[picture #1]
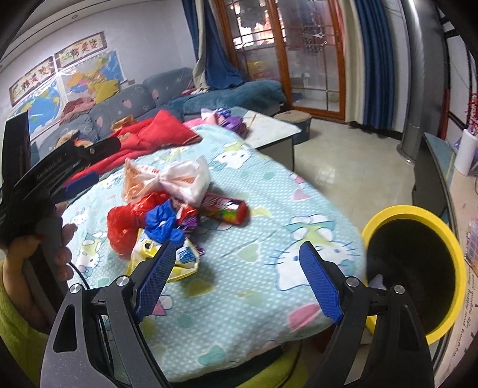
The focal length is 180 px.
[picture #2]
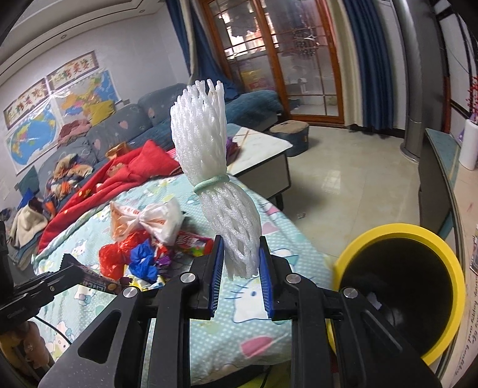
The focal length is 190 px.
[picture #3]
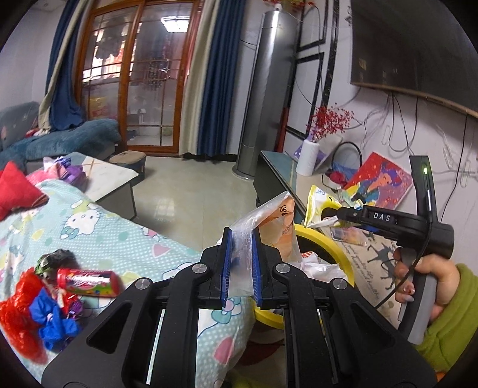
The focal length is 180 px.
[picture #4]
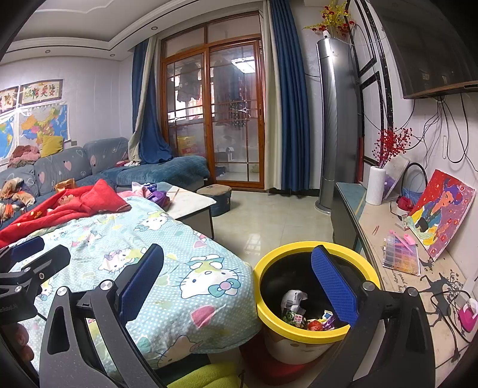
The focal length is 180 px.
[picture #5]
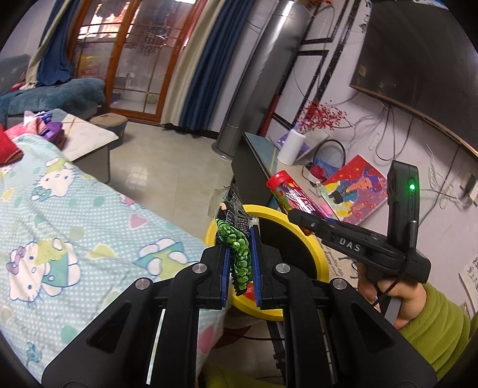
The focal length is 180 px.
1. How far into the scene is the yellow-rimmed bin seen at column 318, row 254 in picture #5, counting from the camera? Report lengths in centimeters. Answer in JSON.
{"answer_cm": 38.2}
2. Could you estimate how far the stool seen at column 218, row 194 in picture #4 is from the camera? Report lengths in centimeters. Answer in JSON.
{"answer_cm": 170.4}
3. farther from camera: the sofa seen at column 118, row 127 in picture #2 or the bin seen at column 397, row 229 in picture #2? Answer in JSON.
{"answer": "sofa"}
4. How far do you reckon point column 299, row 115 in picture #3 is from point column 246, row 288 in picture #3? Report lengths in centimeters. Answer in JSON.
{"answer_cm": 171.7}
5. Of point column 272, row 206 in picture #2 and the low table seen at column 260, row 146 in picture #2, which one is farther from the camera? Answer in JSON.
{"answer": "low table seen at column 260, row 146 in picture #2"}
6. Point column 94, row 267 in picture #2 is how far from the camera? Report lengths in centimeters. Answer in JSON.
{"answer_cm": 31.3}
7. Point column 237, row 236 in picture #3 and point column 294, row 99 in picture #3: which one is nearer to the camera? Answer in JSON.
{"answer": "point column 237, row 236 in picture #3"}
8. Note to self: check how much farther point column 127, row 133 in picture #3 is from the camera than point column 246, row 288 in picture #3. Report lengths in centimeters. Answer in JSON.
{"answer_cm": 197.4}
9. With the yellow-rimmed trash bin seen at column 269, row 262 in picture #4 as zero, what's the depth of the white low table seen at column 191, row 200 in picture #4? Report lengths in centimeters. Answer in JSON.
{"answer_cm": 64.6}
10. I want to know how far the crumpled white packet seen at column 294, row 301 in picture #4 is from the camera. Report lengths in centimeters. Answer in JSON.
{"answer_cm": 40.5}
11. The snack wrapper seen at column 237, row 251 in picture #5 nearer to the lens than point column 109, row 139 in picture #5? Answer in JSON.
{"answer": true}
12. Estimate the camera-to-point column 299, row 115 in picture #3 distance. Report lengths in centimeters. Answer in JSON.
{"answer_cm": 154.2}
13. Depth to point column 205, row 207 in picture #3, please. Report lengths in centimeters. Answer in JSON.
{"answer_cm": 135.2}
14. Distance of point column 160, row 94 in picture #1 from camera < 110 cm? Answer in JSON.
{"answer": false}
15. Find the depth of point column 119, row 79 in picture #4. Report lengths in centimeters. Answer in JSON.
{"answer_cm": 251.3}
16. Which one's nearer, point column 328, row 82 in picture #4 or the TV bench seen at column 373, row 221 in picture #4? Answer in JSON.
{"answer": "TV bench seen at column 373, row 221 in picture #4"}
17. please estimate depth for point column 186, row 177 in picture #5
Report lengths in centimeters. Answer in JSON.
{"answer_cm": 134.8}
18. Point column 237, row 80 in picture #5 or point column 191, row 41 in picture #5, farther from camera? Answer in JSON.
{"answer": "point column 237, row 80 in picture #5"}
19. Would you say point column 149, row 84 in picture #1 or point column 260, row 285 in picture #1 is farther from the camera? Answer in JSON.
{"answer": "point column 149, row 84 in picture #1"}
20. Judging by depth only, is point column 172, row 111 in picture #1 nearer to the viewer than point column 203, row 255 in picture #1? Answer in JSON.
{"answer": false}
